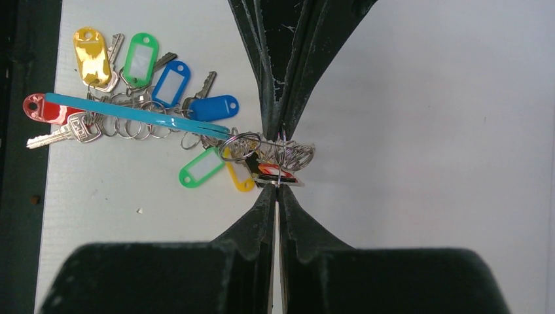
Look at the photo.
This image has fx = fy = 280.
1. Relative to the yellow tag at (89, 45), is steering to the left a move away from or toward it?
toward
2. If this image were displayed mirrored, would the yellow tag at (89, 45) show up on the left or right half?
right
3. In a left-to-right mirrored copy of this picture, which half holds the red key at (49, 112): left or right?
right
4. Which way should the camera pan to bring the red key at (49, 112) to the middle of the frame: left or right?
left
